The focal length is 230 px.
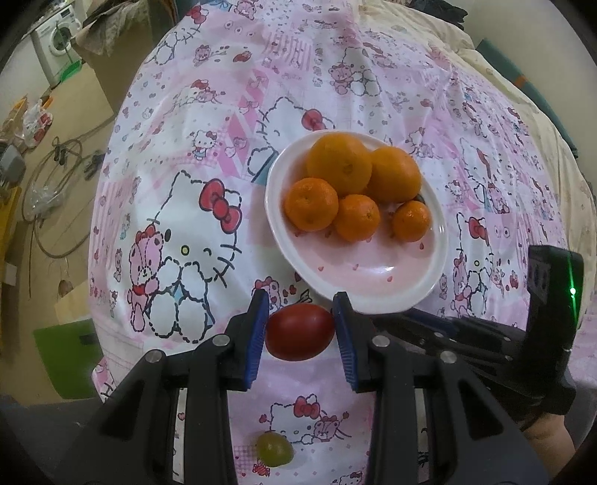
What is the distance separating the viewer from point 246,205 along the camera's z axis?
194mm

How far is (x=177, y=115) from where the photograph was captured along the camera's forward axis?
200 millimetres

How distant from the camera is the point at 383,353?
6.8 centimetres

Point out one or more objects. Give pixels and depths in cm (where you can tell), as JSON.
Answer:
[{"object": "red tomato", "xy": [299, 331], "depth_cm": 10.4}, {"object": "white plate", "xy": [435, 276], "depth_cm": 19.6}, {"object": "pink cartoon cloth", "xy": [179, 209], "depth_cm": 16.9}, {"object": "green grape", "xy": [273, 448]}]

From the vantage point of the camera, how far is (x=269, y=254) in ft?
0.619

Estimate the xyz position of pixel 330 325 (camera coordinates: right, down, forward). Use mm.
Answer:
(16, 43, 111)

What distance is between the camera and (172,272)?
0.155 metres

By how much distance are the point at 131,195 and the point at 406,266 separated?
0.917 feet

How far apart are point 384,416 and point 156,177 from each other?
22.7 cm

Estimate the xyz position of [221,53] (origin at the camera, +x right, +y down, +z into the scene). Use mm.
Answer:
(-116, -277, 243)

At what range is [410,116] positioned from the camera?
29.3 cm

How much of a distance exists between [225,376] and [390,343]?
0.192ft

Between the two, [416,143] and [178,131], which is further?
[416,143]

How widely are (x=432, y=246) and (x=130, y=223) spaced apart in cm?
29.9

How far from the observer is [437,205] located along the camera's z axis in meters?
0.232

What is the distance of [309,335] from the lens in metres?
0.104

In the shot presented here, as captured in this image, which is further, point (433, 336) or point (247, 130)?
point (247, 130)
